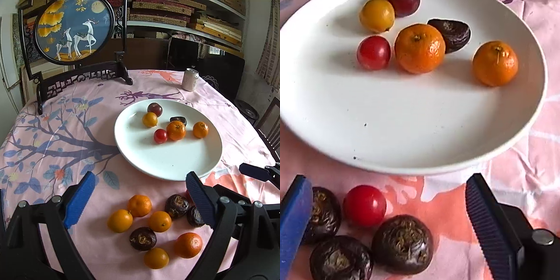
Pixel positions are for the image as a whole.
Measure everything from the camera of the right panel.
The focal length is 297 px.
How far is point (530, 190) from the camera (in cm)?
20.3
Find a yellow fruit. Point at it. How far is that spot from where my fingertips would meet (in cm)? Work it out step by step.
Where the fingertips would meet: at (393, 186), depth ≈ 12.9 cm
Yellow fruit: at (377, 15), depth ≈ 29.1 cm
Ahead = object depth - fingertip depth = 29.1 - 12.9 = 16.2 cm
Right of the fingertips ≈ -1.5 cm
Down from the fingertips ≈ -12.7 cm
Straight-line distance = √(ahead² + right² + down²) = √(16.2² + (-1.5)² + (-12.7)²) = 20.6 cm
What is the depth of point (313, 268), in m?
0.161
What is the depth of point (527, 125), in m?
0.202
